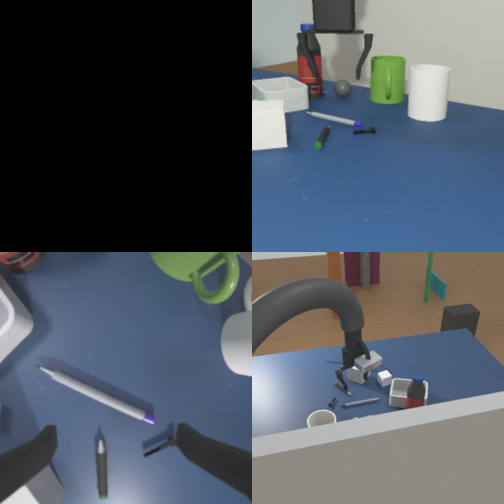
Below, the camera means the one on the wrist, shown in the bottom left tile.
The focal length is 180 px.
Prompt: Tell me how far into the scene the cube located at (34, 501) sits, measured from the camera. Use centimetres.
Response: about 11.8cm

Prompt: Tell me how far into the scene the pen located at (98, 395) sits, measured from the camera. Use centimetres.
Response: about 16.2cm

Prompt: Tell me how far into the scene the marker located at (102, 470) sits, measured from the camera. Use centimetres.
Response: about 17.1cm

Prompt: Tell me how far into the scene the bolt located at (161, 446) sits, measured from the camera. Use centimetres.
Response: about 18.1cm

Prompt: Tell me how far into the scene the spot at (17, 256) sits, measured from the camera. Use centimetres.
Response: about 10.9cm

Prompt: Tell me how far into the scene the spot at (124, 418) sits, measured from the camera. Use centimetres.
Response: about 17.8cm

